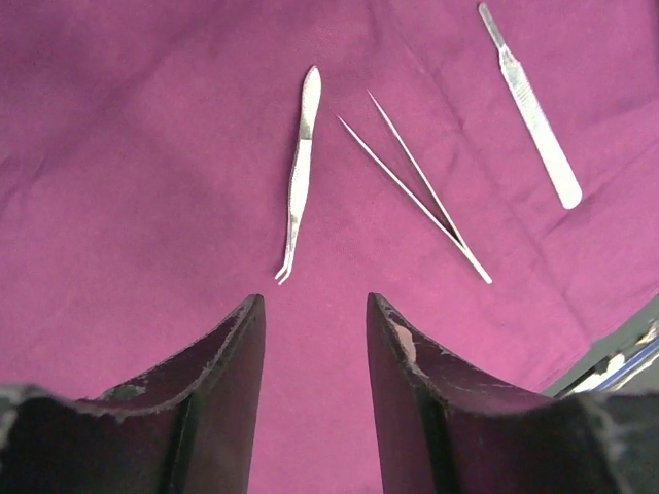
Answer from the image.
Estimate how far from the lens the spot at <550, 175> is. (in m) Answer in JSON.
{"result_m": 0.245}

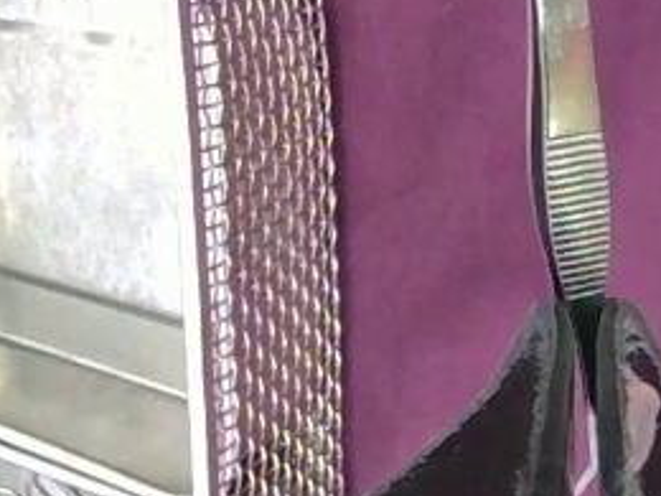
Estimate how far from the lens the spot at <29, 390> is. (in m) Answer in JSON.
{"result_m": 0.426}

